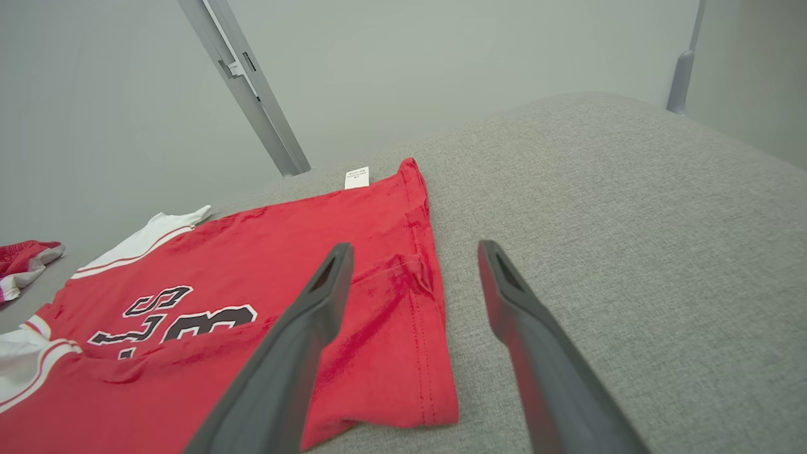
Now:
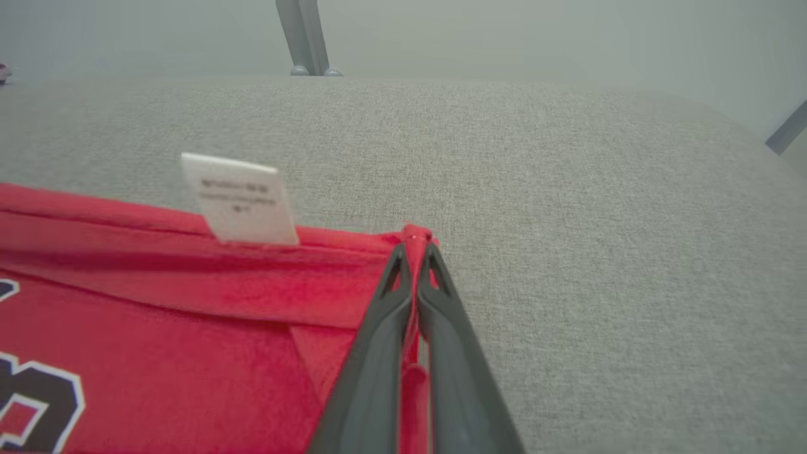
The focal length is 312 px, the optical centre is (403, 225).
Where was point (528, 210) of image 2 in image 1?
[483, 188]
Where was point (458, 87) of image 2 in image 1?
[413, 140]
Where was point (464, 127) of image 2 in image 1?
[426, 160]
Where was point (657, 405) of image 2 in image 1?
[594, 252]
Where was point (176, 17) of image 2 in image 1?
[181, 169]
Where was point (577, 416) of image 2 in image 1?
[549, 274]
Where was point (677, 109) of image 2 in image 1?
[563, 101]
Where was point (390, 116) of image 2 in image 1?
[376, 171]
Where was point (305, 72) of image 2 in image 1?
[292, 176]
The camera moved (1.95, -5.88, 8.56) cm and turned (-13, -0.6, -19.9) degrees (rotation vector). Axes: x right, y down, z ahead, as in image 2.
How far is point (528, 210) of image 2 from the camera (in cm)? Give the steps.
Match in image 1: (483, 188)
Lens distortion: small
Corrected for the turn = (483, 188) rotated by (13, 0.6, 19.9) degrees = (511, 147)
Disparity in y = 147 - 210 = -63 px
Pixels from centre = 147 - 225 = -78 px
Depth = (focal length * move down - pixels from centre * move ahead) / disparity = (312 * (-5.88) - (-78) * 8.56) / (-63) = (-1834.56 - (-667.68)) / (-63) = -1166.88 / (-63) = 18.5 cm
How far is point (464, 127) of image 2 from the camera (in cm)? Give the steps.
Match in image 1: (426, 160)
Lens distortion: small
Corrected for the turn = (426, 160) rotated by (13, 0.6, 19.9) degrees = (466, 96)
Disparity in y = 96 - 127 = -31 px
Pixels from centre = 96 - 225 = -129 px
Depth = (focal length * move down - pixels from centre * move ahead) / disparity = (312 * (-5.88) - (-129) * 8.56) / (-31) = (-1834.56 - (-1104.24)) / (-31) = -730.32 / (-31) = 23.6 cm
